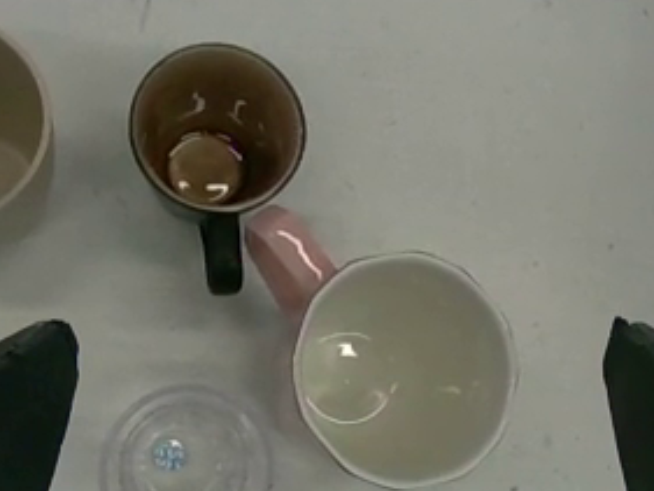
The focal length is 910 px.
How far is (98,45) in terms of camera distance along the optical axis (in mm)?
436

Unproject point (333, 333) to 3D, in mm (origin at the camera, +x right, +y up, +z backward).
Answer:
(3, -36, -375)

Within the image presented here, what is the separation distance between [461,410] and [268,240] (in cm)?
9.6

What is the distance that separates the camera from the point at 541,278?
17.95 inches

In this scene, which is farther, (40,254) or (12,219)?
(40,254)

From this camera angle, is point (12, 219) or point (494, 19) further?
point (494, 19)

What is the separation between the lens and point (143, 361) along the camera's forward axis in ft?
1.35

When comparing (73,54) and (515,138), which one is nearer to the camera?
(73,54)

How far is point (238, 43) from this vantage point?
1.474 ft

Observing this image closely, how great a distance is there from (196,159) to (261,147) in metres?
0.04

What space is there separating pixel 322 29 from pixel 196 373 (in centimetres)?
18.2

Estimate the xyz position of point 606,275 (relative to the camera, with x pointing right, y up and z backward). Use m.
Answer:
(0.145, -0.016, -0.463)

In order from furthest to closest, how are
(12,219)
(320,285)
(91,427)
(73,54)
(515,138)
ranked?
(515,138)
(73,54)
(91,427)
(12,219)
(320,285)

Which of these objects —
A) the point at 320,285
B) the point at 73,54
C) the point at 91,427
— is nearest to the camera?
the point at 320,285

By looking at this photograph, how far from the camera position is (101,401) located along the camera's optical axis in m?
0.41

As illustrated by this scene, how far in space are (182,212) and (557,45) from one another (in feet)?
0.77

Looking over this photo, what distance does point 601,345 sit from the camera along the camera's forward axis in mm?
455

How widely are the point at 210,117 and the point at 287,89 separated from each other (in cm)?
6.3

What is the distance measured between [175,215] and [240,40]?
10.6 cm

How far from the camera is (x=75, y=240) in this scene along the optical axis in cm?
41.7

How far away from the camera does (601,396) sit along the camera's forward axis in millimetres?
450

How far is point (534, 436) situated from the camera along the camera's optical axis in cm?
44.0

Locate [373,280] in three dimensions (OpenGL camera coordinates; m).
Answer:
(0.017, -0.013, -0.330)
